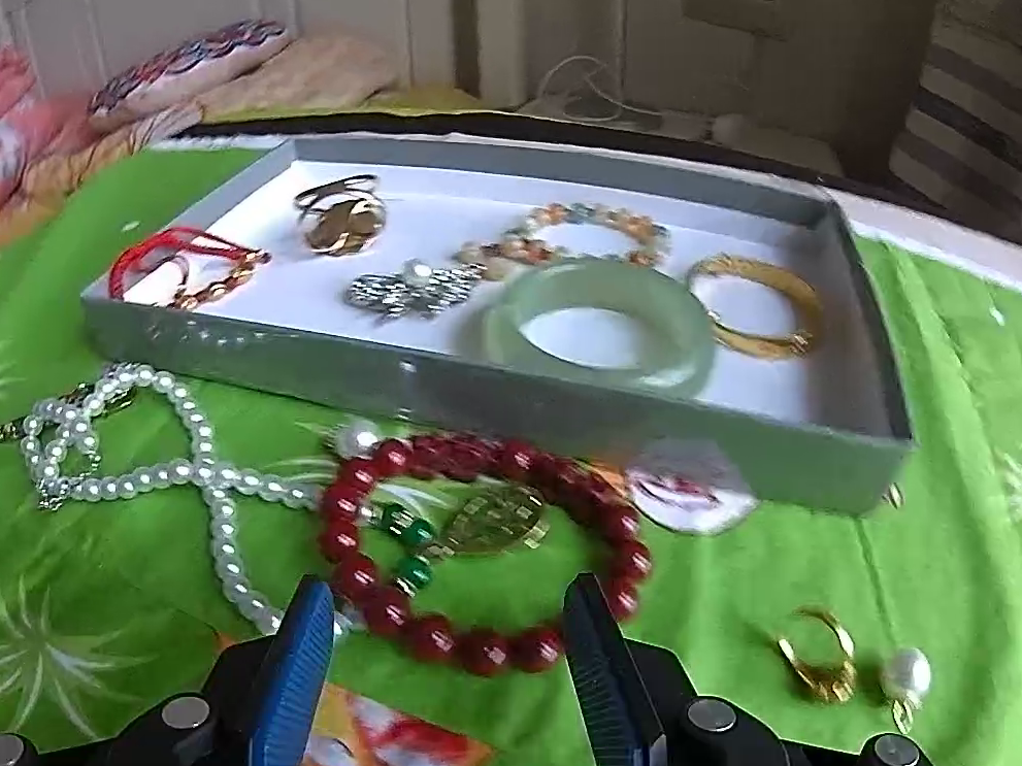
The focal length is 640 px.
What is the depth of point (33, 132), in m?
0.907
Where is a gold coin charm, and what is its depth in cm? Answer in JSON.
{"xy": [497, 519], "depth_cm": 16.3}
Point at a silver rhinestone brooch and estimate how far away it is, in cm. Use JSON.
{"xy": [414, 294], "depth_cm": 23.3}
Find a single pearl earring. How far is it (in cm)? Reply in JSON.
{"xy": [909, 675], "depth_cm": 11.4}
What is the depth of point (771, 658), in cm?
13.3
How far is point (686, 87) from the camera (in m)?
0.856
